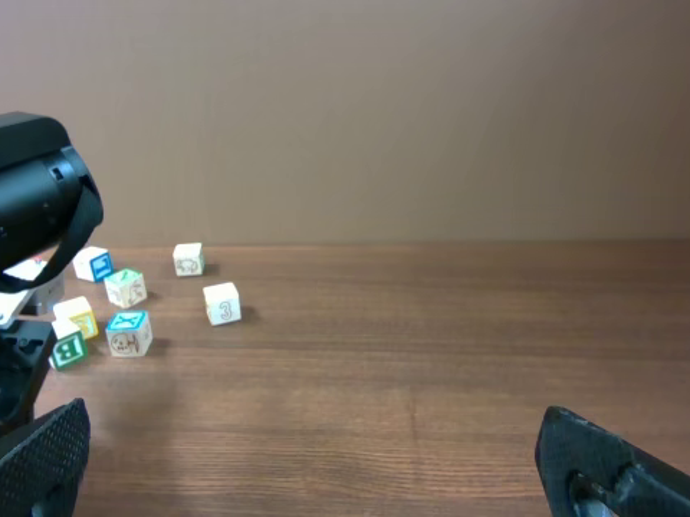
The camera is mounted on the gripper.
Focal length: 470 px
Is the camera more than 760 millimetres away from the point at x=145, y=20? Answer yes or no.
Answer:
No
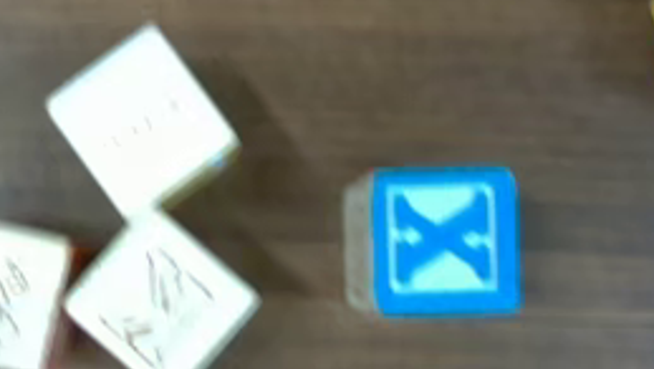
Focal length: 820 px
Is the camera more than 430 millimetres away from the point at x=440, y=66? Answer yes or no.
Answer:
No
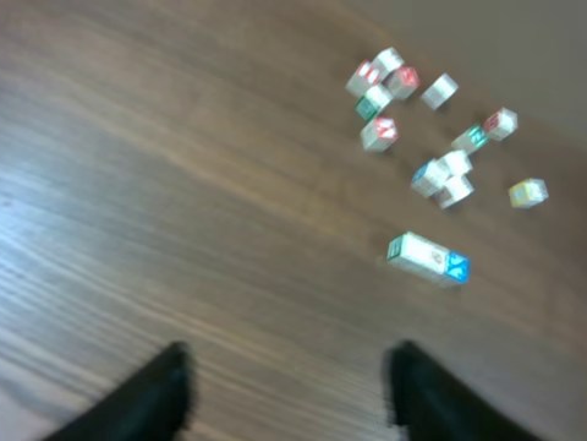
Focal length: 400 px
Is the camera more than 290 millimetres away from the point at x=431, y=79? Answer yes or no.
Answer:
Yes
